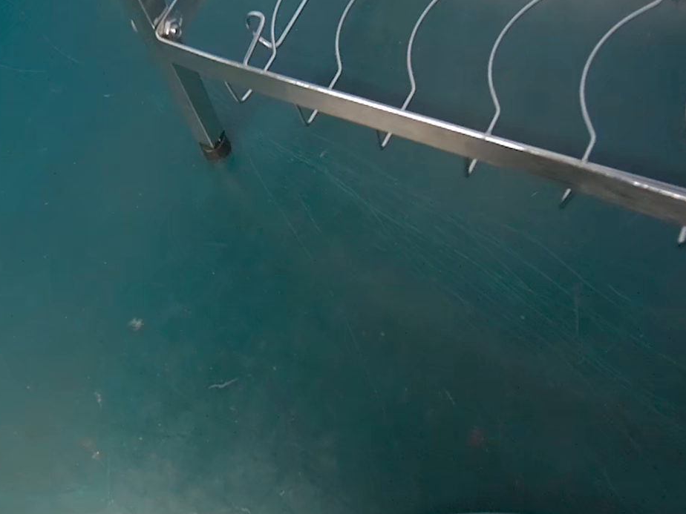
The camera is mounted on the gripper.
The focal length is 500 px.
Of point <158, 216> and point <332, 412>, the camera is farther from point <158, 216>.
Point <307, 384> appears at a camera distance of 22.9 cm.
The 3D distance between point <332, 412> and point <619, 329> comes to 12.0 cm.
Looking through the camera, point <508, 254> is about 24.6 cm away.
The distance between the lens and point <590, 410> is 21.8 cm.
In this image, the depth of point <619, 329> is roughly 22.9 cm.
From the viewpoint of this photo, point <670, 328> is 22.8 cm away.
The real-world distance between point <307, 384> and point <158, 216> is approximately 12.4 cm.
